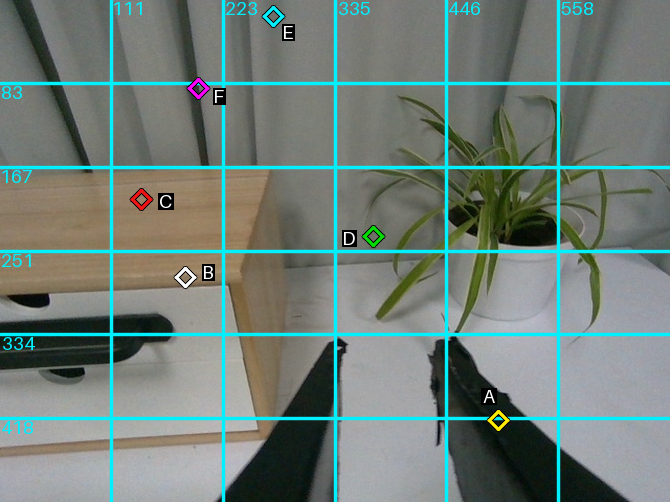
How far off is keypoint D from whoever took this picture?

26.5 in

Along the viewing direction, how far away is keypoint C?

17.7 in

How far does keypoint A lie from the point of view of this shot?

2.8 in

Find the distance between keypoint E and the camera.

19.1 in

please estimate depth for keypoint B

12.4 in

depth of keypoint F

20.9 in

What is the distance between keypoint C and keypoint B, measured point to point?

7.2 in

